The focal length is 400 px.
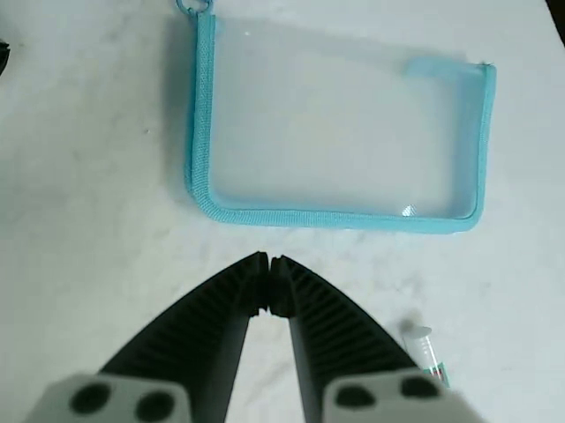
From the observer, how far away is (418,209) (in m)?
0.29

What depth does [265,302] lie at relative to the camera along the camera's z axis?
13.2cm

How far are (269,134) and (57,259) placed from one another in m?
0.14

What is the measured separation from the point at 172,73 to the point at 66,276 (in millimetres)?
134

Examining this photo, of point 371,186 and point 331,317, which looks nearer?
point 331,317

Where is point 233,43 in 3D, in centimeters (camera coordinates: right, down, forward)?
(-3.7, -11.0, 26.0)

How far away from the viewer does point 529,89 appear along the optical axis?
334mm

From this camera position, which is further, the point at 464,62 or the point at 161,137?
the point at 464,62

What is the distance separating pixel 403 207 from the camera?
28.6 cm

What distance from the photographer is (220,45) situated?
0.26 m

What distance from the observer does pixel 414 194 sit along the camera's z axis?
0.950ft

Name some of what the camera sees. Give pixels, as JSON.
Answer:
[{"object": "clear pouch", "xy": [341, 150]}]

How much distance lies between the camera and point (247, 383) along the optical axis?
0.791 ft

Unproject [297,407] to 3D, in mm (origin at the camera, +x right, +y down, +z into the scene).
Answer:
(4, 122, 249)

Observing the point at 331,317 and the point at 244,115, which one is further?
the point at 244,115

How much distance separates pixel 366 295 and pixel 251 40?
0.614ft

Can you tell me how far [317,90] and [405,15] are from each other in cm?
9.9

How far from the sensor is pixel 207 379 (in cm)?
8.3
